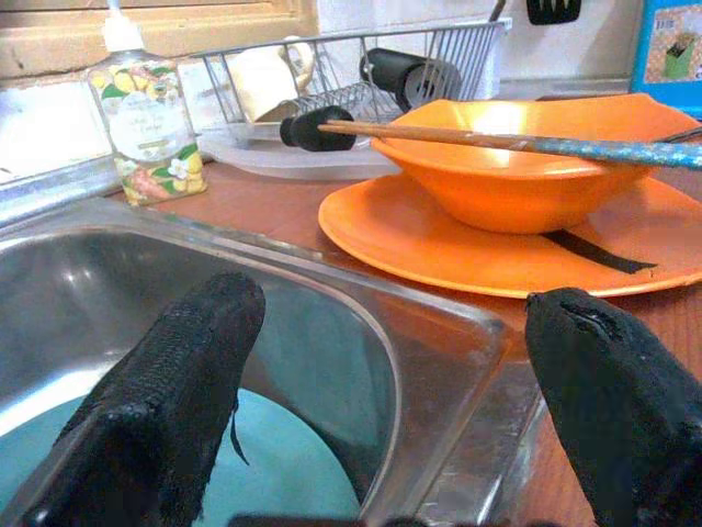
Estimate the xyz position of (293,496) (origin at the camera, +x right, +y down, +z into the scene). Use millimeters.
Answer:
(-37, 140, 265)

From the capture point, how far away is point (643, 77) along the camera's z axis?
534mm

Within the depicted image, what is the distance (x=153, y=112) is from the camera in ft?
1.258

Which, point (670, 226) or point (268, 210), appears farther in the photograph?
point (268, 210)

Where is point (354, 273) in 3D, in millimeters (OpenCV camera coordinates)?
(0, 6, 250)

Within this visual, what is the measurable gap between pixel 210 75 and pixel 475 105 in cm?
35.6

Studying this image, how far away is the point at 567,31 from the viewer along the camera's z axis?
26.19 inches

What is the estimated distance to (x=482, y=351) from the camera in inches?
7.26

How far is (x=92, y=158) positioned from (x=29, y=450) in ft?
1.019

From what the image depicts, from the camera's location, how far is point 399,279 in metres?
0.243

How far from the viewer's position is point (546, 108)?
33.8cm

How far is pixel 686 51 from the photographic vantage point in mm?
503

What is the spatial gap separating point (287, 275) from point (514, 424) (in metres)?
0.155

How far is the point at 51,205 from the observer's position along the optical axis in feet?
1.338

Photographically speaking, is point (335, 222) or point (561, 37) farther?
point (561, 37)

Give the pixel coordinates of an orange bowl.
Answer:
(525, 165)

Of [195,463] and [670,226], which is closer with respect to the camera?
[195,463]

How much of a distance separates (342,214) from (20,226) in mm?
287
